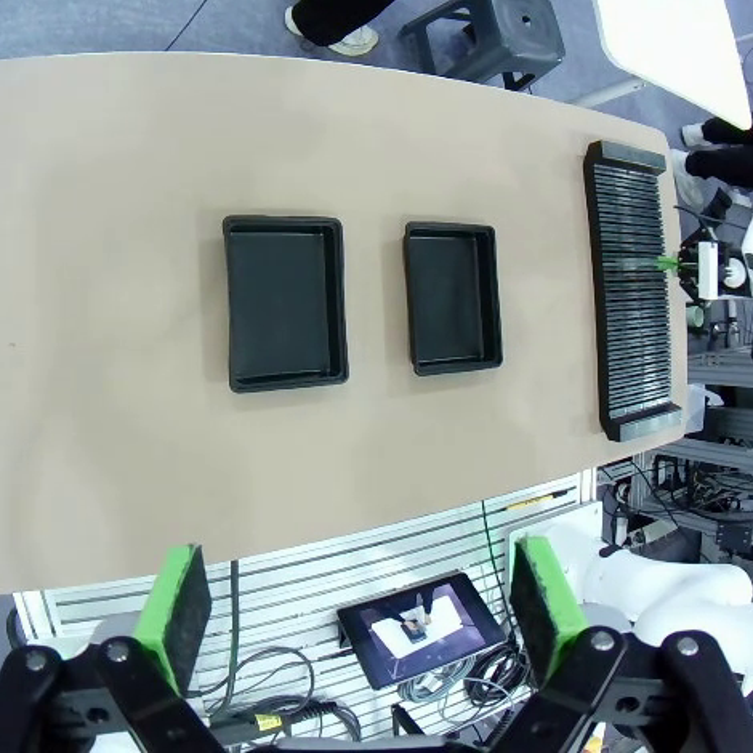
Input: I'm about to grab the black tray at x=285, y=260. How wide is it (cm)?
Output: 12.8 centimetres.
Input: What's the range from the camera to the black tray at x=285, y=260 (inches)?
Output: 25.6 inches.
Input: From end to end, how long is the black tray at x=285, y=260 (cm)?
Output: 18.8 centimetres.
